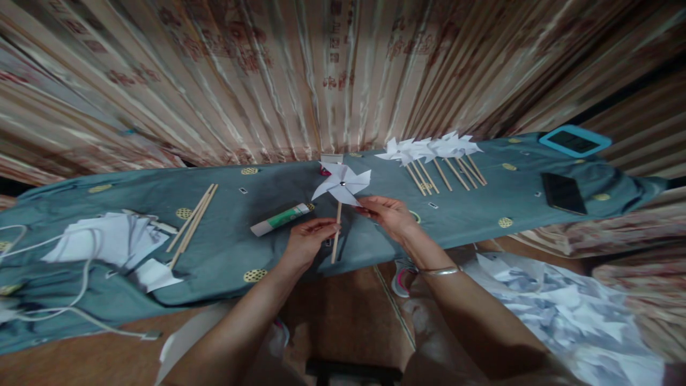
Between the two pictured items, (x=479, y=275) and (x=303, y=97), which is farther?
(x=303, y=97)

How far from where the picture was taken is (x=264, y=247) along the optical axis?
327mm

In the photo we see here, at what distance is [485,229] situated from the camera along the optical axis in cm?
38.7

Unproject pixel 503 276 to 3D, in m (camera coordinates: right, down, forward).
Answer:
(0.407, 0.257, 0.422)

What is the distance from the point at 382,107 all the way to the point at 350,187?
23.92 inches

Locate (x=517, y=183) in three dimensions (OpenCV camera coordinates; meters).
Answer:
(0.500, -0.049, 0.476)

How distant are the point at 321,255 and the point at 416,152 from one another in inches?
16.47

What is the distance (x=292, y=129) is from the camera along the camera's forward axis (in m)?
0.689

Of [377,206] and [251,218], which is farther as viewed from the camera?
[251,218]

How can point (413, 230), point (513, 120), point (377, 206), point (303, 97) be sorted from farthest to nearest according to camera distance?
point (513, 120) → point (303, 97) → point (377, 206) → point (413, 230)

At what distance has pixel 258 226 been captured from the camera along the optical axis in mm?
323

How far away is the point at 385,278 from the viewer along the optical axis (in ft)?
2.270

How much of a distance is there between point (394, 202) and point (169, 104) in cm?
78.6

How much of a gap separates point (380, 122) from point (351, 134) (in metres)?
0.142

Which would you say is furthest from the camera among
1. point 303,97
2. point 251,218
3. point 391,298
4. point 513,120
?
point 513,120

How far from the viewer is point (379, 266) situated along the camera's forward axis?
73.4 cm

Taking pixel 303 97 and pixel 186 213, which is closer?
pixel 186 213

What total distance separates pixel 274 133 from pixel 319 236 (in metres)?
0.645

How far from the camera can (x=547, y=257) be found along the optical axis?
2.785 ft

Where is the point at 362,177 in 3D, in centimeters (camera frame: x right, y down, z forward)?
(4.7, -4.8, 31.5)

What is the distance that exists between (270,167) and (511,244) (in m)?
1.214

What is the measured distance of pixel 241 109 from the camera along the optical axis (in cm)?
59.9

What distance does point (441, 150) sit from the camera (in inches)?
18.98
